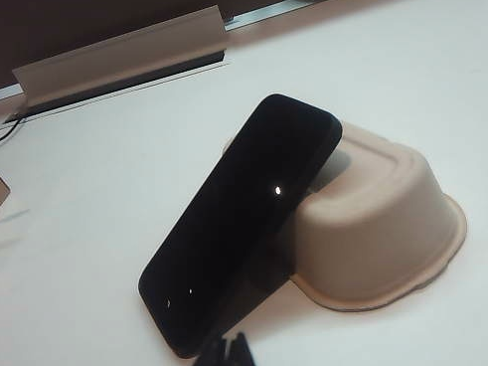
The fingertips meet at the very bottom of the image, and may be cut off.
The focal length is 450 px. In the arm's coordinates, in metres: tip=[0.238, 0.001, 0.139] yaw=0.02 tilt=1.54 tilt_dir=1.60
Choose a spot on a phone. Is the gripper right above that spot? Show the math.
Phone: at (243, 217)
Spot straight below the gripper: below the picture
Error right in the picture ~ -0.032 m
Error up in the picture ~ 0.144 m
Picture right, in the arm's axes = (cos(yaw), sin(yaw)) = (cos(0.02), sin(0.02)) = (1.000, 0.020)
Picture up, in the arm's axes = (-sin(yaw), cos(yaw)) = (-0.020, 1.000)
Move = error right * picture right + error up * picture up = -0.032 * (1.000, 0.020) + 0.144 * (-0.020, 1.000) = (-0.035, 0.143) m
Goal = tip + move = (0.238, 0.001) + (-0.035, 0.143) = (0.203, 0.144) m
Distance to move = sqrt((-0.035)**2 + 0.143**2) = 0.147 m
Lined up (within 0.02 m)? 0.147 >= 0.02, so no
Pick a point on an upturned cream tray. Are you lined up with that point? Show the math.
Upturned cream tray: at (387, 217)
Spot straight below the gripper: below the picture
Error right in the picture ~ 0.046 m
Error up in the picture ~ 0.128 m
Picture right, in the arm's axes = (cos(yaw), sin(yaw)) = (cos(0.02), sin(0.02)) = (1.000, 0.020)
Picture up, in the arm's axes = (-sin(yaw), cos(yaw)) = (-0.020, 1.000)
Move = error right * picture right + error up * picture up = 0.046 * (1.000, 0.020) + 0.128 * (-0.020, 1.000) = (0.043, 0.129) m
Goal = tip + move = (0.238, 0.001) + (0.043, 0.129) = (0.281, 0.130) m
Distance to move = sqrt(0.043**2 + 0.129**2) = 0.136 m
Lined up (within 0.02 m)? 0.136 >= 0.02, so no
